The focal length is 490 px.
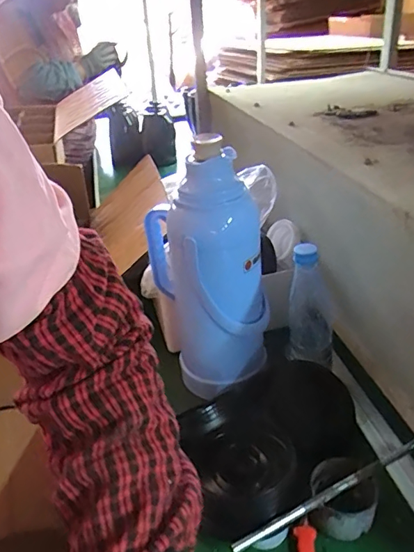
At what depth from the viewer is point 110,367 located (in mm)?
368

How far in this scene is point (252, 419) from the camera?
0.642 metres

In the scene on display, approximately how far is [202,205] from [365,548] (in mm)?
433

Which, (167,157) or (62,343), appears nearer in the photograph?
(62,343)

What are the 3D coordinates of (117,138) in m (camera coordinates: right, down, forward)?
(-0.338, -0.520, 1.834)

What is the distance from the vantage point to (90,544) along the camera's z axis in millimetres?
325

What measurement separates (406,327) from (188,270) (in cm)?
28.1

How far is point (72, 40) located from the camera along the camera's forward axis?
5.924ft

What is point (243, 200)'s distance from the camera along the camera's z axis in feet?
2.071

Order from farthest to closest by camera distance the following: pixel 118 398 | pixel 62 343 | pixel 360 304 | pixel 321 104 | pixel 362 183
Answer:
1. pixel 321 104
2. pixel 360 304
3. pixel 362 183
4. pixel 118 398
5. pixel 62 343

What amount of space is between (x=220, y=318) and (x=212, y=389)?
13.6cm

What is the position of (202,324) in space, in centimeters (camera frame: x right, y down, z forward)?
(-0.6, 6.7, 68.6)

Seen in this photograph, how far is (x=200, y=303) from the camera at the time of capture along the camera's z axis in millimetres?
663

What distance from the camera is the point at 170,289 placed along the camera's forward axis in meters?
0.734

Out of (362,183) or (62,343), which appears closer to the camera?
(62,343)

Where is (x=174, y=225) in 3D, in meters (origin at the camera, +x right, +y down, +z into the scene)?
(-0.043, -0.066, 0.642)

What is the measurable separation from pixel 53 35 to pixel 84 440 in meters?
1.787

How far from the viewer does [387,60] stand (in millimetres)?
1264

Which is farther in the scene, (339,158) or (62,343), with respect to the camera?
(339,158)

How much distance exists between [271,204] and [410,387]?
1.284 ft

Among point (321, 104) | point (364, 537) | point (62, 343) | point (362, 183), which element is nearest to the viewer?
point (62, 343)

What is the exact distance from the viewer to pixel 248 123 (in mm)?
1071

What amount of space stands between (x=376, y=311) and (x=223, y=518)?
0.323 meters
